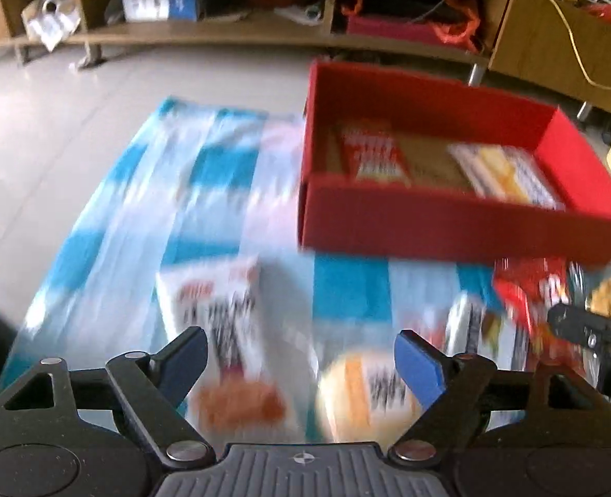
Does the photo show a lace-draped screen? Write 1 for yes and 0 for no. 0
Point to a red box. column 455, row 223
Point to a yellow-and-white bread packet, then give the depth in inches. column 504, row 174, 12.8 inches
Give a pixel on a round orange-and-white snack, and its distance along the optical axis in inches. column 369, row 395, 7.2 inches
